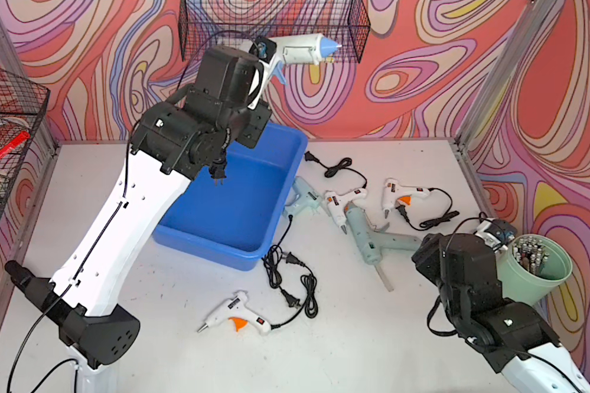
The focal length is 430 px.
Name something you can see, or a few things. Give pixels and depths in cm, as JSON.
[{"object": "black stapler", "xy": [17, 274], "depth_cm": 92.6}]
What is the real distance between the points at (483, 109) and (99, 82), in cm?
102.3
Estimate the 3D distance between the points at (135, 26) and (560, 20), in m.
0.920
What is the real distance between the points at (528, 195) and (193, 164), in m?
0.891
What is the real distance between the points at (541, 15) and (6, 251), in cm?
133.7
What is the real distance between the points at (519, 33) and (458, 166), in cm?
35.6
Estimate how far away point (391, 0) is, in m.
0.973
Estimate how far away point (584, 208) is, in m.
0.831
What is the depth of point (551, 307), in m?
0.933
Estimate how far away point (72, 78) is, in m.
1.107
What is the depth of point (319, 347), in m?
0.871
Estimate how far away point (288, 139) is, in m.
1.081
